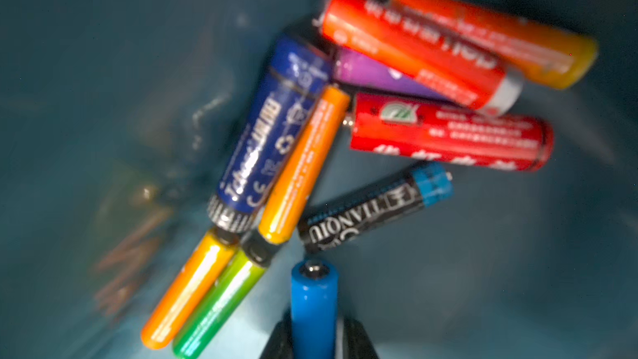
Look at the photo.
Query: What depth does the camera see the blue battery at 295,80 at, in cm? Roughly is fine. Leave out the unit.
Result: 6
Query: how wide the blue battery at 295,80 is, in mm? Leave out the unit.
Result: 13
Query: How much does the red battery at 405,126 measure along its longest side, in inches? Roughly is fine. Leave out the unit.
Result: 2
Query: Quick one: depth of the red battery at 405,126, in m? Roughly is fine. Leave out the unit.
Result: 0.07
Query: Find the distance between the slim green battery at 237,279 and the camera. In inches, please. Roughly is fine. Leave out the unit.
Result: 3
